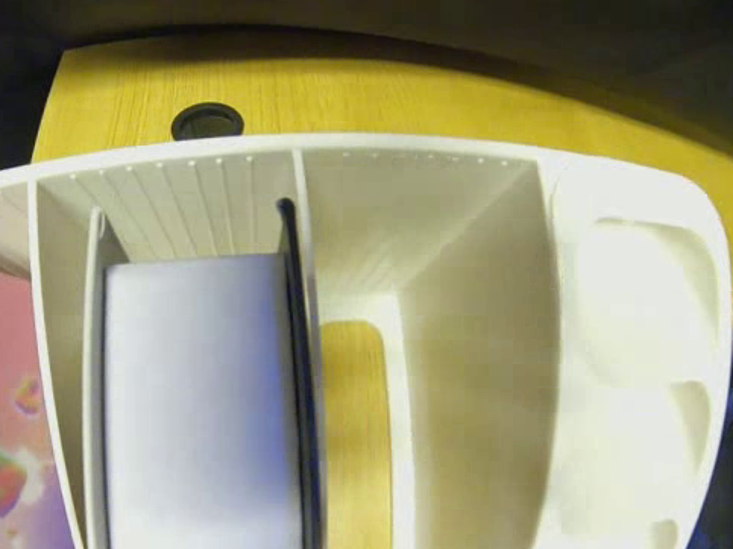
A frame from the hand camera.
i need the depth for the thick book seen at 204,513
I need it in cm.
7.0cm.
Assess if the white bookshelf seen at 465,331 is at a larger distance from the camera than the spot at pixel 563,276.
Yep.
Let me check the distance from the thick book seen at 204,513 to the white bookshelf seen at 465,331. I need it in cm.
18.6cm.
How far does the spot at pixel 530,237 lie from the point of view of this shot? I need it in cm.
17.8cm.
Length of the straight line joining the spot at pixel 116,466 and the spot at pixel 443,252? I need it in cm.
21.0cm.
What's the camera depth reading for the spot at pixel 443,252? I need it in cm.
25.6cm.
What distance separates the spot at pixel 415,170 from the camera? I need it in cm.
17.3cm.
